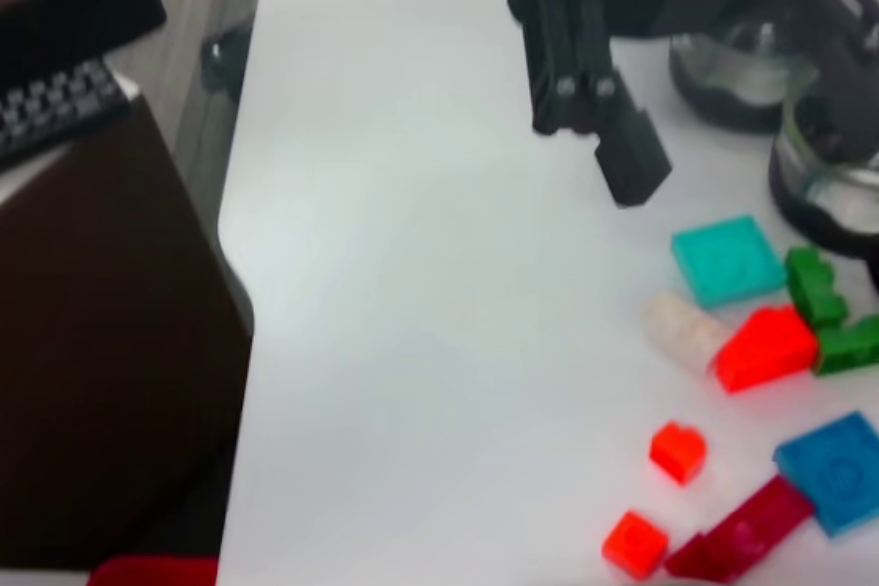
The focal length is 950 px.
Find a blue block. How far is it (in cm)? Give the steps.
Location: (726, 260)
Opposite edges: (683, 273), (773, 250)
Span in pixels = sqrt((773 - 683)^2 + (273 - 250)^2) = 93 px
Physical span ≈ 3.4 cm
Depth = focal length * physical span / span in pixels = 950 * 3.4 / 93 = 34.7 cm
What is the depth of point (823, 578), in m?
0.301
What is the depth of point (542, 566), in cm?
31.5
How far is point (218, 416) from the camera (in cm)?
112.4
